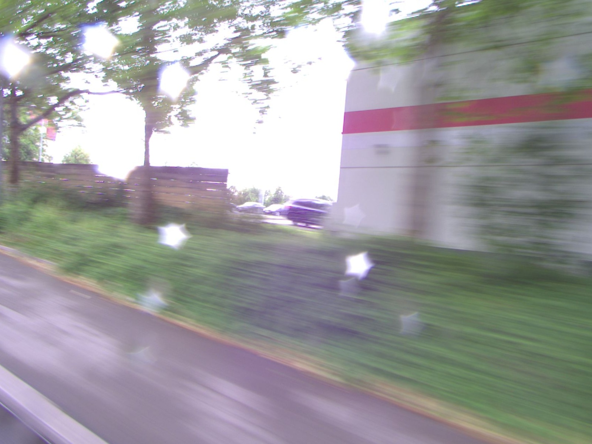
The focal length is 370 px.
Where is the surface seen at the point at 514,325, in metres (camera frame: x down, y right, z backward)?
(0.99, 2.16, -3.65)

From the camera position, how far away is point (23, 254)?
7.45 metres

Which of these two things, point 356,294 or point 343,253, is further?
point 343,253

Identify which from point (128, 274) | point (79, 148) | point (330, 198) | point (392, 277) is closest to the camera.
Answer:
point (392, 277)

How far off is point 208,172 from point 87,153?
223 ft

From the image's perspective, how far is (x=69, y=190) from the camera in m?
14.4

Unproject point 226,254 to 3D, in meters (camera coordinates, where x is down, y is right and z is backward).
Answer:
(0.45, -1.00, -5.26)

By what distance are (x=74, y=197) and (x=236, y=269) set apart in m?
11.2

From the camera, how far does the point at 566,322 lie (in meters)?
3.54

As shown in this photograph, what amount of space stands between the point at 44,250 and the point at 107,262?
2060 mm

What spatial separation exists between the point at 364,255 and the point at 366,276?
1.28ft

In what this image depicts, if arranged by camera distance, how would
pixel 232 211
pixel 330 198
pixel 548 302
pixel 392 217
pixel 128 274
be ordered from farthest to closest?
pixel 330 198
pixel 392 217
pixel 232 211
pixel 128 274
pixel 548 302

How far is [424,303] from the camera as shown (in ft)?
12.8

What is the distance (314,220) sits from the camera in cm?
1197

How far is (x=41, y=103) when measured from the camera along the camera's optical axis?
17.0 metres

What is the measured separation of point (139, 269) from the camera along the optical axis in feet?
18.6

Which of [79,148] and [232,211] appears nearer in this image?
[232,211]

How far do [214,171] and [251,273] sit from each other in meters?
8.32

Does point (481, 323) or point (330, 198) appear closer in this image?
point (481, 323)

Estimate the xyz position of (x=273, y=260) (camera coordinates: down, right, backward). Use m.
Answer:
(0.49, -0.29, -4.75)

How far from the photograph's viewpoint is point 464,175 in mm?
10719

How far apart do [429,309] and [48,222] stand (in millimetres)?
8522

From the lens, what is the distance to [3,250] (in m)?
7.93
